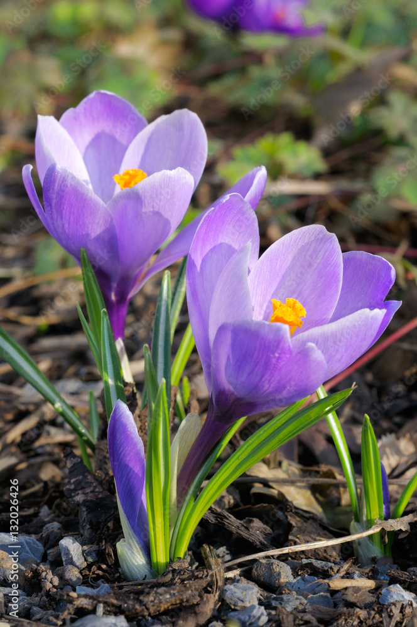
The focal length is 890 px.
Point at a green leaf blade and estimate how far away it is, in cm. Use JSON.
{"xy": [110, 367], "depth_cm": 24.2}
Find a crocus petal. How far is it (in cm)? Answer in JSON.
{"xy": [213, 261], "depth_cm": 21.5}
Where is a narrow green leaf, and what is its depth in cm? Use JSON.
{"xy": [159, 482], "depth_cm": 21.6}
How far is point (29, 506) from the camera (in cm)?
28.9
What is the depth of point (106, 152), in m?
0.27
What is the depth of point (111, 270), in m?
0.25
